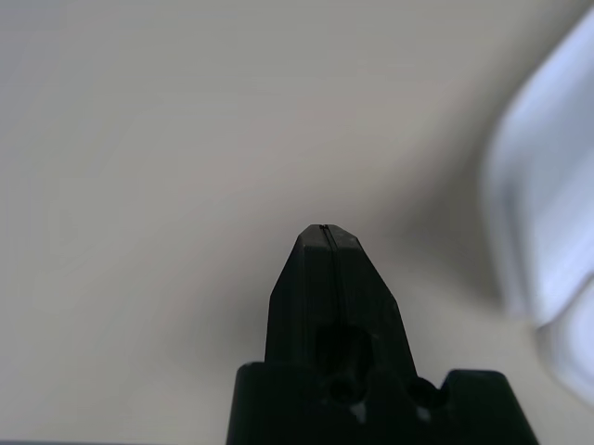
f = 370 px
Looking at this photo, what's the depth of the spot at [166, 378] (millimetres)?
151
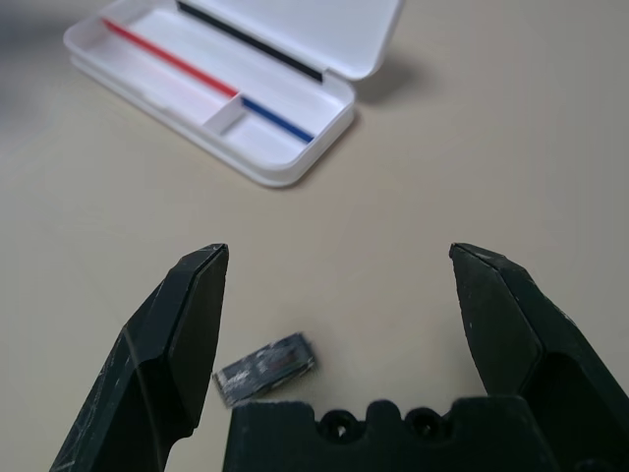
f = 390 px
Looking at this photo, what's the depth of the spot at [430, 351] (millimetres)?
183
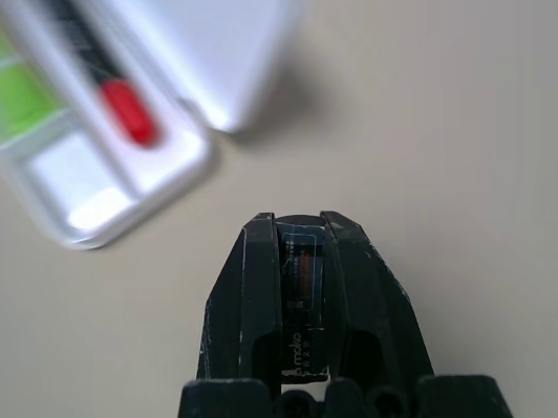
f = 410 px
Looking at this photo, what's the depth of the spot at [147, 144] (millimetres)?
206
